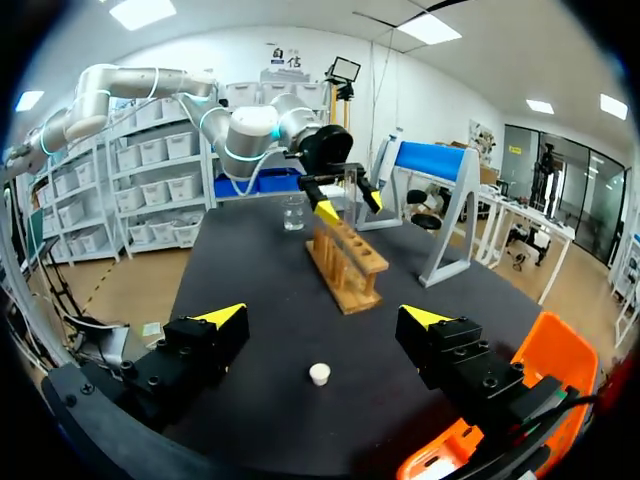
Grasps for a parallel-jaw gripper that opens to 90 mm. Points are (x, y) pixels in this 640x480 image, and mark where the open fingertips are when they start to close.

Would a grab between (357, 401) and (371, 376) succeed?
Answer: No

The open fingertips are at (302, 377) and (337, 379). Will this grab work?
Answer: Yes

